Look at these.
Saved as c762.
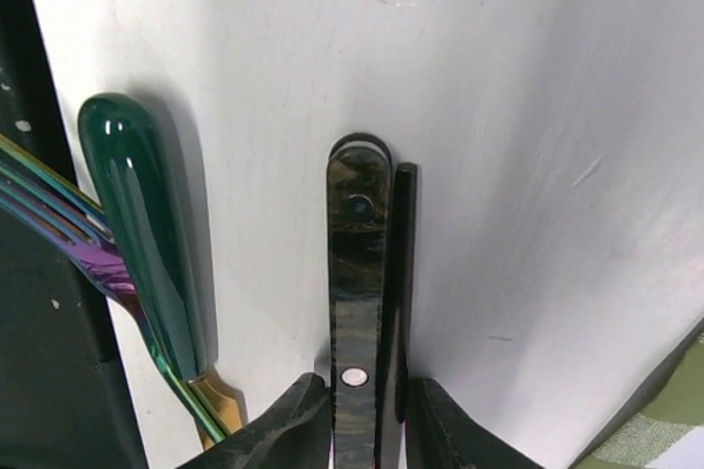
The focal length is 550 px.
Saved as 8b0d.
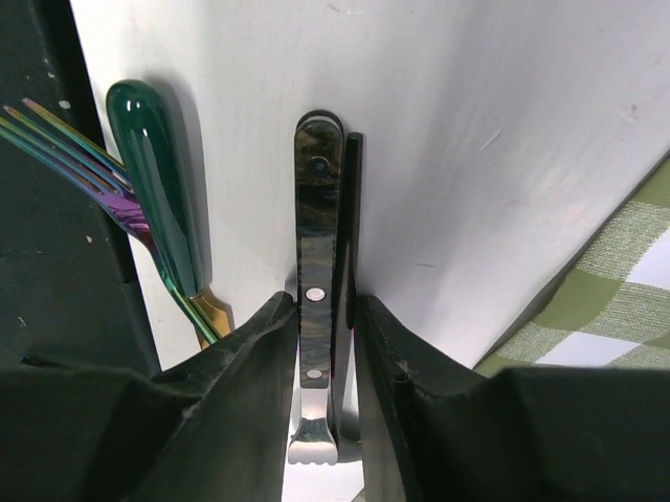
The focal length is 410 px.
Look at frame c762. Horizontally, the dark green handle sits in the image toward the left.
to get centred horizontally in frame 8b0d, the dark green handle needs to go right.
